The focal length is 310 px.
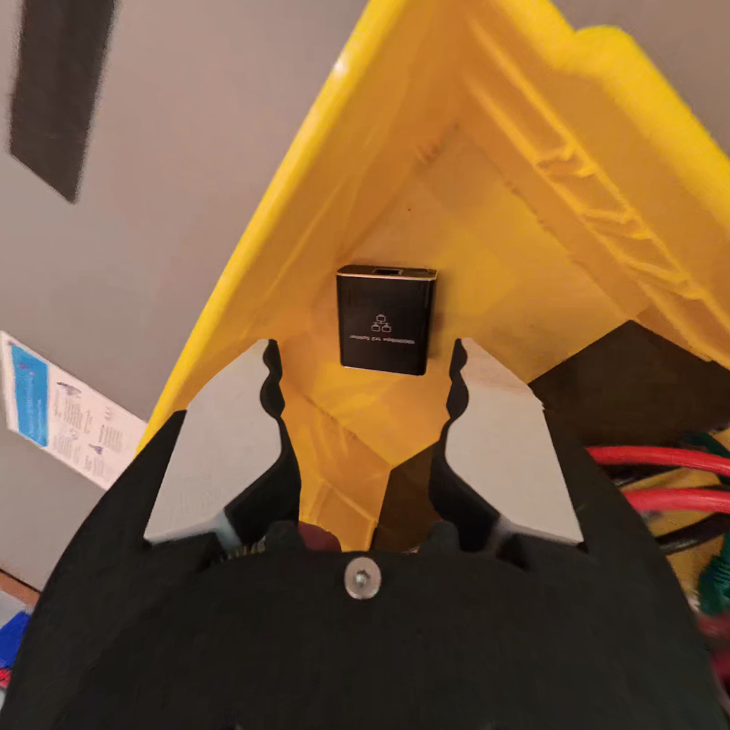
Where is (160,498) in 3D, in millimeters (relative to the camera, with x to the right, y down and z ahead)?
(-43, 28, 64)

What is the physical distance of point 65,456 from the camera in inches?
18.87

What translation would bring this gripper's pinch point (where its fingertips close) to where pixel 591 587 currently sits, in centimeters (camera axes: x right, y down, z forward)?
(3.7, 4.8, -9.1)

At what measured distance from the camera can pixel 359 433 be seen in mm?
242

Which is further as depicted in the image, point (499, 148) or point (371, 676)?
point (499, 148)

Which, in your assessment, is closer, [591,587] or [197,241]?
[591,587]

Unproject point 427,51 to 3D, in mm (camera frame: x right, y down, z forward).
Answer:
(15, -74, 73)

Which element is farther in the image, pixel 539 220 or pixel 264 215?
pixel 539 220

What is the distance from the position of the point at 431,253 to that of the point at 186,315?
18.3cm

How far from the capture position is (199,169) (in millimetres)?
176

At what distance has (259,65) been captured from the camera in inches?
5.72

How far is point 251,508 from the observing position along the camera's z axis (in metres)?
0.065

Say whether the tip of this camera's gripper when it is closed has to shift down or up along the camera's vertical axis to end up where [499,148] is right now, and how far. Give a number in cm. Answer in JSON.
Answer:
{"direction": "up", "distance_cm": 7.2}

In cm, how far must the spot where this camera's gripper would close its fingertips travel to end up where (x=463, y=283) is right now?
6.8

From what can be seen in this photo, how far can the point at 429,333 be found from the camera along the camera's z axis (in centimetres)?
16.7

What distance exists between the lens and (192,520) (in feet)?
0.198

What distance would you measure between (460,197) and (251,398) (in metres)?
0.135

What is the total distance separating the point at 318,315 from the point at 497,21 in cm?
15.3

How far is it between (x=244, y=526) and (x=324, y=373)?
0.523ft

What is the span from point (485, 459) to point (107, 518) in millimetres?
81

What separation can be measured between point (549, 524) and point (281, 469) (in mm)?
57

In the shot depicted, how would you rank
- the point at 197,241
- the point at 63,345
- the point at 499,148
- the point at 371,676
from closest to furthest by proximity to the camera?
the point at 371,676 < the point at 499,148 < the point at 197,241 < the point at 63,345

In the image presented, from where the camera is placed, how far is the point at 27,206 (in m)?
0.215

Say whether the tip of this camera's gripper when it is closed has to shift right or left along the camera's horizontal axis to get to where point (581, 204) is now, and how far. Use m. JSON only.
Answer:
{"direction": "right", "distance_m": 0.068}

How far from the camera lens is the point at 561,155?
0.081 metres

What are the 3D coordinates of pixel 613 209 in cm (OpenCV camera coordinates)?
(6.8, -4.3, 8.4)

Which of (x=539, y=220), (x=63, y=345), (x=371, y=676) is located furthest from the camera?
(x=63, y=345)
